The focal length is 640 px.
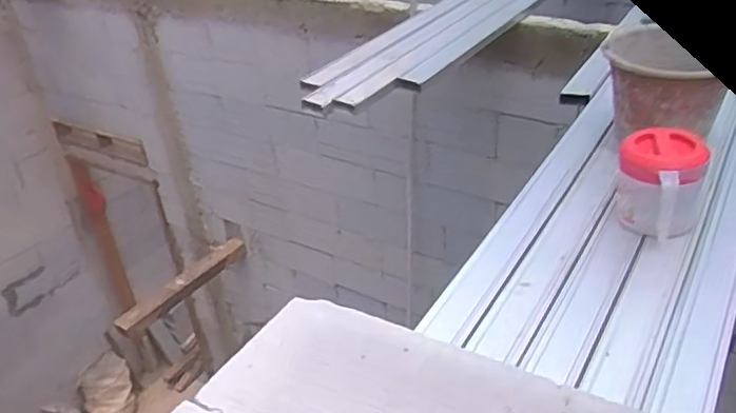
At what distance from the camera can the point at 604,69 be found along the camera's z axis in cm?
145.6

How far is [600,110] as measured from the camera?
1423mm

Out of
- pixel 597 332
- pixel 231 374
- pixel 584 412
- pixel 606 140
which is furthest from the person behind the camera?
pixel 606 140

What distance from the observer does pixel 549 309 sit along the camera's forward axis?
0.994 metres

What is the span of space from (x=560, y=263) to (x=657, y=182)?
199 mm

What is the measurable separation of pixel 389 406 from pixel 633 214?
2.157 ft

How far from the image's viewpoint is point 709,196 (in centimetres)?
111.1

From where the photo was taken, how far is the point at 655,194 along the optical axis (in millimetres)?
1043

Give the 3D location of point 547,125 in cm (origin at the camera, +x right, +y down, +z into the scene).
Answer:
(65.0, -29.2, 232.9)

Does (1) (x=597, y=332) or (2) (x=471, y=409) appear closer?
(2) (x=471, y=409)

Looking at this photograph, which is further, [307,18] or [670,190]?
[307,18]

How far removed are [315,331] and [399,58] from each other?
4.180 feet

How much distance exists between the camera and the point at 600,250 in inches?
43.22

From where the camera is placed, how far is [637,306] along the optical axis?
3.186ft

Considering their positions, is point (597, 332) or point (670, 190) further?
point (670, 190)

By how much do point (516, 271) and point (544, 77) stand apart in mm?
1259

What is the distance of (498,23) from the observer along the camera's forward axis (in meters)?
2.167

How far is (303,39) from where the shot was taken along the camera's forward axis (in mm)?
2887

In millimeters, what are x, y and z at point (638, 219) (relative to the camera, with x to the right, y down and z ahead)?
(460, 22, 1095)

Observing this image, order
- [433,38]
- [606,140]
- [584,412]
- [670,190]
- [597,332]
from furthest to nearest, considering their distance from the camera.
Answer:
[433,38] → [606,140] → [670,190] → [597,332] → [584,412]

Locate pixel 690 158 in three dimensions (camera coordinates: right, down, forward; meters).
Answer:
(0.500, -0.075, 1.000)

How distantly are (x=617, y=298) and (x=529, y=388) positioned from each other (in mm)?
394

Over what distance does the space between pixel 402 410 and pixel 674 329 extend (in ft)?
1.603
